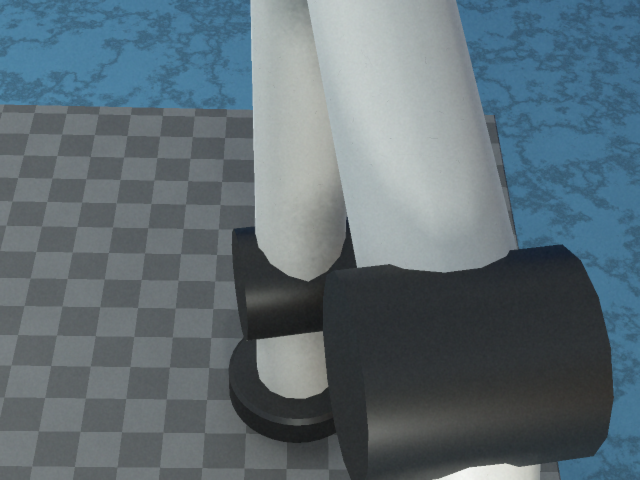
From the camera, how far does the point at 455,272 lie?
497mm

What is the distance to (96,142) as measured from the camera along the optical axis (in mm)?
1345

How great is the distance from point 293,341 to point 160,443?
167 mm

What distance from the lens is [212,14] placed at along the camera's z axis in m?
2.753

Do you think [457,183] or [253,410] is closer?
[457,183]

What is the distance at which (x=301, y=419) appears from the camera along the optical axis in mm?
1042

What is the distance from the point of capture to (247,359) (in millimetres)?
1087

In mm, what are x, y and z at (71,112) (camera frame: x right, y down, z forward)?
(-293, -150, 1380)

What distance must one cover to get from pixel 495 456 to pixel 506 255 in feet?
0.285

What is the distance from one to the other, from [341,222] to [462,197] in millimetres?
424

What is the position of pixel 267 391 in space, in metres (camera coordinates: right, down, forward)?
(-0.048, 0.137, 1.062)

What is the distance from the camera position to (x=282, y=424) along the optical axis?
3.421ft

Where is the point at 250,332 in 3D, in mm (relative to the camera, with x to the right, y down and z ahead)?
(-57, 76, 963)

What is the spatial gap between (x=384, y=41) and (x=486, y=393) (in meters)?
0.173

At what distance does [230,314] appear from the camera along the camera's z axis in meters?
1.170

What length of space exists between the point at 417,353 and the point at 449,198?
0.078 metres

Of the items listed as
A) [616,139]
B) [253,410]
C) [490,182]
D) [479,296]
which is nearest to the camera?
[479,296]

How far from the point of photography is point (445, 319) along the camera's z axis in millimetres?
477

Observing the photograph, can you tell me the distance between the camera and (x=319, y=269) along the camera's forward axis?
3.107 ft

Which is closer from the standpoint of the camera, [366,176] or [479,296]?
[479,296]

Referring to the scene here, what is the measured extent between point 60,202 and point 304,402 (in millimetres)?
393

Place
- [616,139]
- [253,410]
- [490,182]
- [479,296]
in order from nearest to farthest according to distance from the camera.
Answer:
[479,296]
[490,182]
[253,410]
[616,139]
